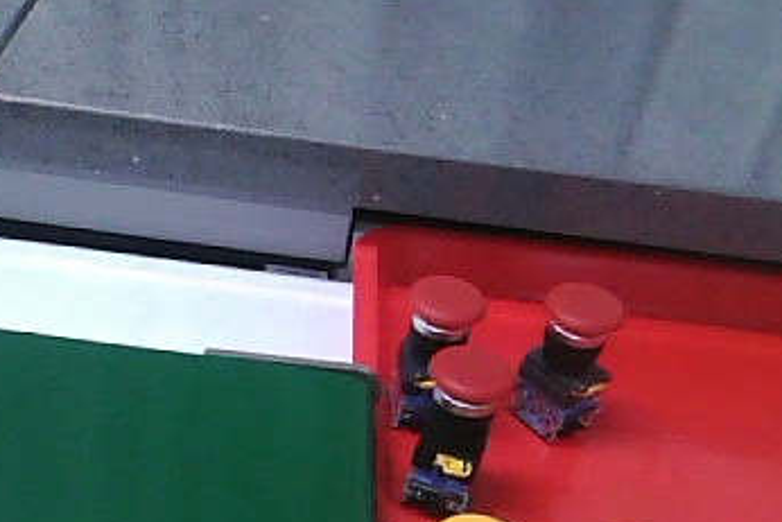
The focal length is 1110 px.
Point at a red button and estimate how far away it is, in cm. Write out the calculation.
Location: (446, 301)
Endpoints: (414, 303), (487, 303)
Size in pixels = 487 - 414 = 73 px
Actual size: about 3.5 cm
Distance = focal length * actual size / size in pixels = 1110 * 3.5 / 73 = 53.2 cm
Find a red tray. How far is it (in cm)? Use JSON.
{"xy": [776, 430], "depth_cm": 59.1}
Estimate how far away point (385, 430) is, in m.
0.56
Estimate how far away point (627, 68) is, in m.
0.72
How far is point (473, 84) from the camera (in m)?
0.68
